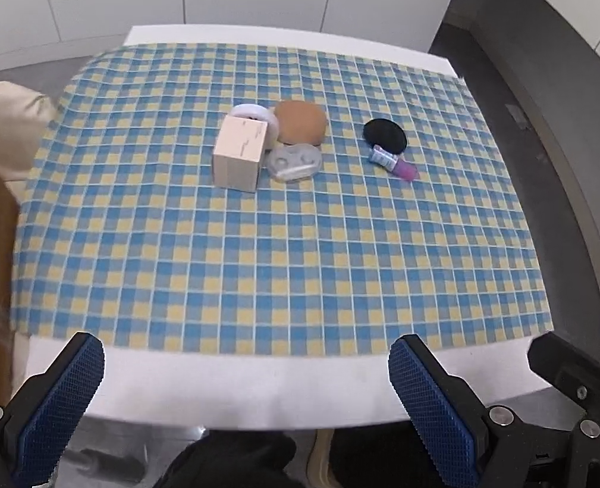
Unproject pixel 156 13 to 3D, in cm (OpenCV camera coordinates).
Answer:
(-44.8, -77.0, 96.9)

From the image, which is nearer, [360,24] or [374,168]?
[374,168]

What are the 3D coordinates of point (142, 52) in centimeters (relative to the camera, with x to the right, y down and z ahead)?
(-21.6, -27.5, 43.3)

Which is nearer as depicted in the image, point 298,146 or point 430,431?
point 430,431

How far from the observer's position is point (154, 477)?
0.576 m

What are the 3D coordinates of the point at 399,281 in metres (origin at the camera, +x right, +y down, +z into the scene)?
(0.097, 0.036, 0.347)

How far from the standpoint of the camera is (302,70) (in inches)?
18.31

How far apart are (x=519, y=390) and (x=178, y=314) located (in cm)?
35.7

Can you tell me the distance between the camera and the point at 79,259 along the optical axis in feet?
0.956

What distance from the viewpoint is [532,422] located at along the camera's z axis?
765 mm

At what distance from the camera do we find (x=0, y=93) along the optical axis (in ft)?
0.931

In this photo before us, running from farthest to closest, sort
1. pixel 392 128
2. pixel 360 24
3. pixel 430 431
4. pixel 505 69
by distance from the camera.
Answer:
pixel 505 69 > pixel 360 24 > pixel 392 128 > pixel 430 431

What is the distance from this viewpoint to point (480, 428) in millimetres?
69

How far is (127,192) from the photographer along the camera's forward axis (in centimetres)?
33.2

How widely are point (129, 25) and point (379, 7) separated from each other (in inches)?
33.88

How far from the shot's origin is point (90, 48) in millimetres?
1022

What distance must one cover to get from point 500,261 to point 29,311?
494 mm

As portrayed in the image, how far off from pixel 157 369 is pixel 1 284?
0.179 metres

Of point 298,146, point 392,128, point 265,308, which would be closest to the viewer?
point 265,308

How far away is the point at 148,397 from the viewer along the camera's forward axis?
0.838 feet

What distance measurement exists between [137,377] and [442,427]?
253mm

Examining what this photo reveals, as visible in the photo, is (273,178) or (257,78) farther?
(257,78)

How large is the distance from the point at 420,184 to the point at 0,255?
0.454 m
